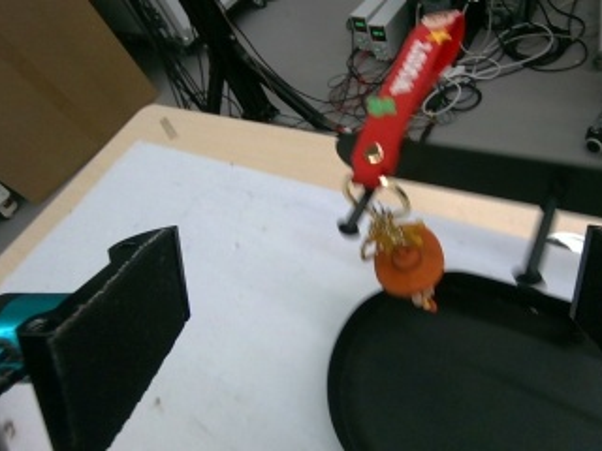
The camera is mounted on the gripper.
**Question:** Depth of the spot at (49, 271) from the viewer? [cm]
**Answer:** 50.4 cm

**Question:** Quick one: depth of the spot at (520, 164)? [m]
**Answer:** 0.133 m

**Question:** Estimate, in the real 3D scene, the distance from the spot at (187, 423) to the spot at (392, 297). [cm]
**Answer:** 19.1 cm

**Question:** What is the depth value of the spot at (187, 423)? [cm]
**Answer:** 33.2 cm

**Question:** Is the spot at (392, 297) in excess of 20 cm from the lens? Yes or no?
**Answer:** yes

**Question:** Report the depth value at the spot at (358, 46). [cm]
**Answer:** 162.6 cm

